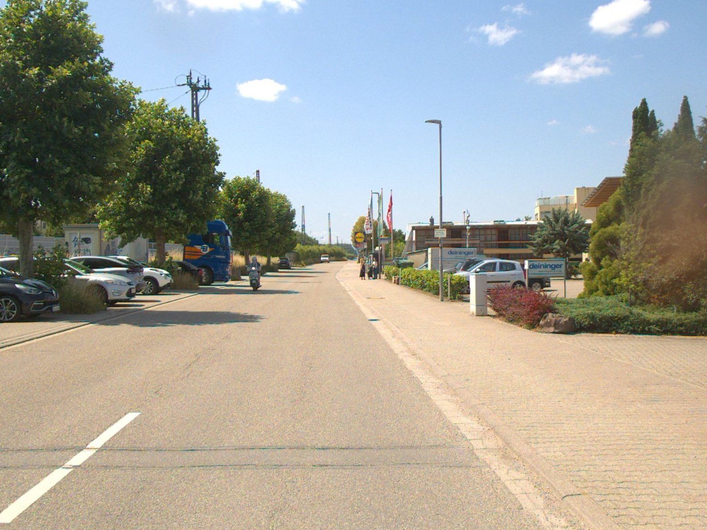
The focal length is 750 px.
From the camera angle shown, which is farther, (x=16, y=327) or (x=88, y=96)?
(x=88, y=96)

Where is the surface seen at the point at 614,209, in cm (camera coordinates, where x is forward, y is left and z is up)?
(2221, -781, 158)

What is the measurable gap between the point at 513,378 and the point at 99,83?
1515cm

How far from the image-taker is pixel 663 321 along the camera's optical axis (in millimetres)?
14859

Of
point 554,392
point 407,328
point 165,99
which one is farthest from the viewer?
point 165,99

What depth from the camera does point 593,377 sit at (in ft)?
31.1

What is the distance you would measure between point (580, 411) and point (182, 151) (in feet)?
100

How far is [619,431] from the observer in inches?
254

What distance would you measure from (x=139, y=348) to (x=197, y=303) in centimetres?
1362

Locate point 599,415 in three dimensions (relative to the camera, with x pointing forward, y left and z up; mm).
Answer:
(7226, -2386, -1391)

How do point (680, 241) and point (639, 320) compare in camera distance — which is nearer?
point (639, 320)

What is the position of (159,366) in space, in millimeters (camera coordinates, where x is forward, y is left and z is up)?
(10779, 2775, -1385)

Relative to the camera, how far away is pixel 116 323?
716 inches

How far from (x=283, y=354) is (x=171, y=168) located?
81.3 ft

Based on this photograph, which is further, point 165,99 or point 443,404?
point 165,99

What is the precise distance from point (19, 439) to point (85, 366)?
4.40m

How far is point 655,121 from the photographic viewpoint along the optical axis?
1968 cm

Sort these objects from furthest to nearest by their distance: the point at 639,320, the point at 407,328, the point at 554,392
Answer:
the point at 407,328 → the point at 639,320 → the point at 554,392

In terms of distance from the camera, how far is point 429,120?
27661 mm

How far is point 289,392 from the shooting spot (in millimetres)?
8611

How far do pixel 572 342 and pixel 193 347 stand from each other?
6.76 meters

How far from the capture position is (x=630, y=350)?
12.5 meters

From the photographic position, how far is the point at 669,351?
40.5 feet
